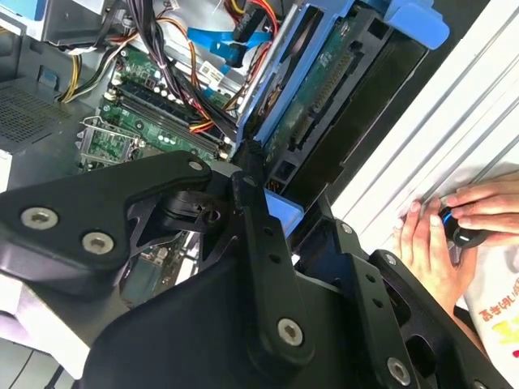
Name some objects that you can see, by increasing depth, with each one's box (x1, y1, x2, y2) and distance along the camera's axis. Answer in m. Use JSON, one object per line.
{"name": "blue plastic drive bracket", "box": [362, 0, 450, 49], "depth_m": 0.096}
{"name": "blue plastic drive bracket", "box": [264, 190, 304, 237], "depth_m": 0.126}
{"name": "green motherboard", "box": [118, 47, 231, 107], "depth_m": 0.372}
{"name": "green motherboard", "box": [101, 102, 215, 165], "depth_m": 0.408}

